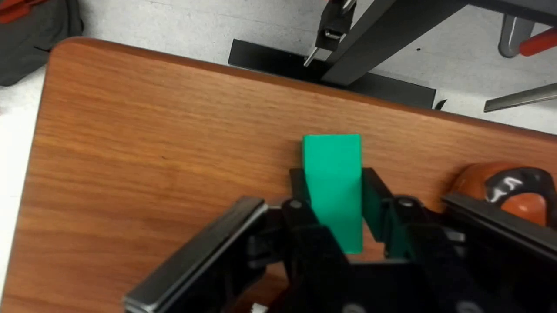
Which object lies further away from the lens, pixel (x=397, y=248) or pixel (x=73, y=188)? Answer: pixel (x=73, y=188)
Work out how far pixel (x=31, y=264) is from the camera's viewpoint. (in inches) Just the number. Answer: 7.0
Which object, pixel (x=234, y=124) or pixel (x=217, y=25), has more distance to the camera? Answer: pixel (x=217, y=25)
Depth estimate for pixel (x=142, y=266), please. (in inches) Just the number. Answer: 7.2
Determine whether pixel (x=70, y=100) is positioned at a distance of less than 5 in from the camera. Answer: no
